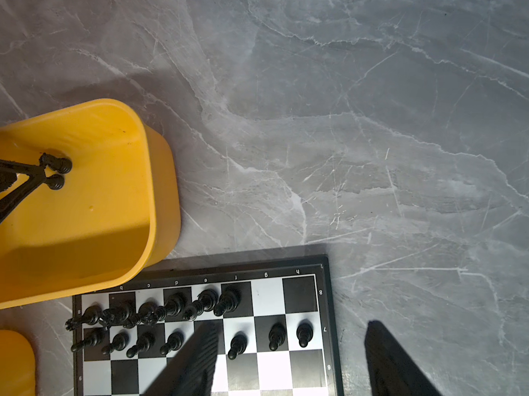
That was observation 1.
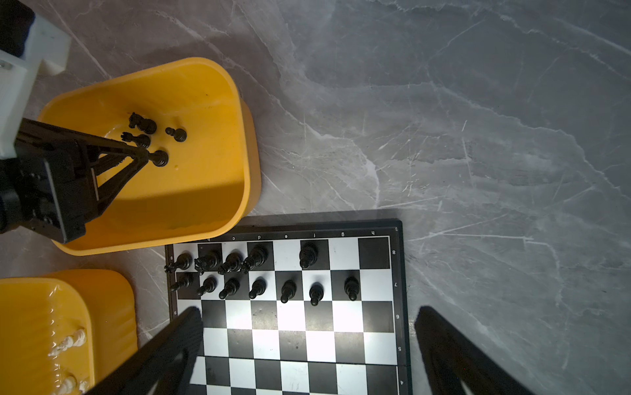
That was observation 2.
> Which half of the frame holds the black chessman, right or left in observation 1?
left
